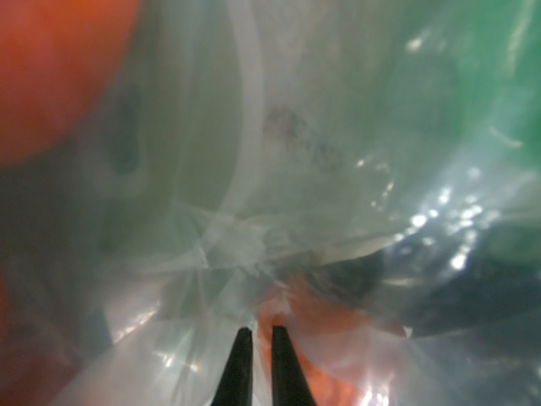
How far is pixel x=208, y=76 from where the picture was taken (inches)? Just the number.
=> 3.2
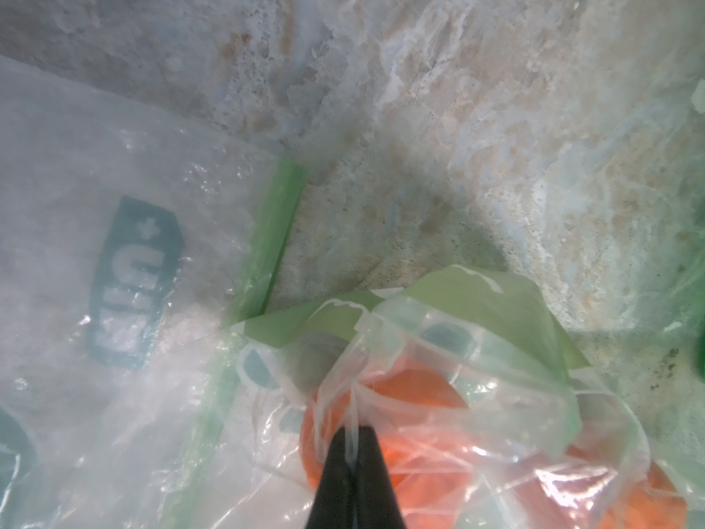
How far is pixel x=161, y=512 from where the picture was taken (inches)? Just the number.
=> 5.9
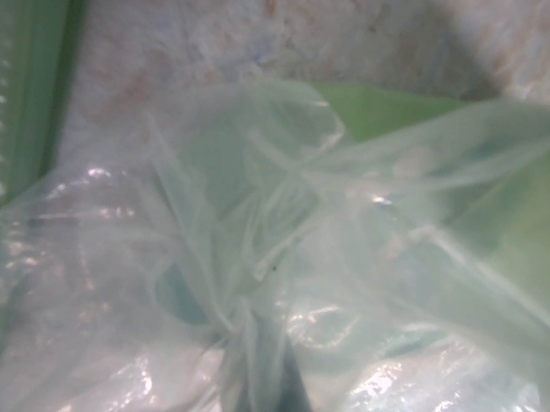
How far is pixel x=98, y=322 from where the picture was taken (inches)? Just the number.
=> 3.3
